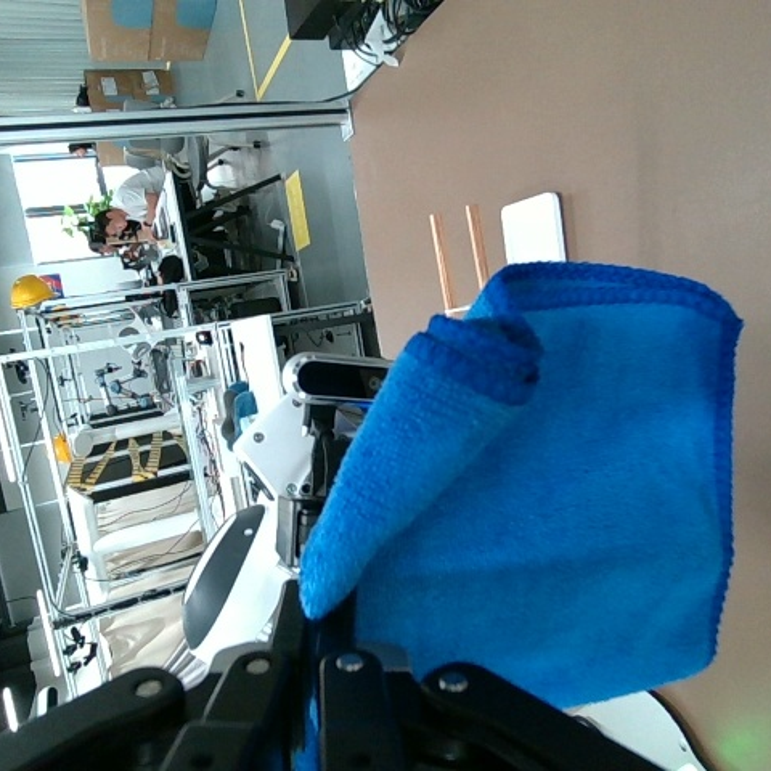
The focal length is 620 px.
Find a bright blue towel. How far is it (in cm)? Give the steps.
Position in the image: (526, 522)
Endpoints: (354, 443), (729, 511)
Size in pixels = sqrt((729 - 354)^2 + (511 - 443)^2) = 381 px
Physical size: about 9.0 cm
Depth = focal length * physical size / size in pixels = 620 * 9.0 / 381 = 14.6 cm
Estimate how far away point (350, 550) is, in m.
0.135
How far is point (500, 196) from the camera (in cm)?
84.0
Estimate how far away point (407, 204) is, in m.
1.086
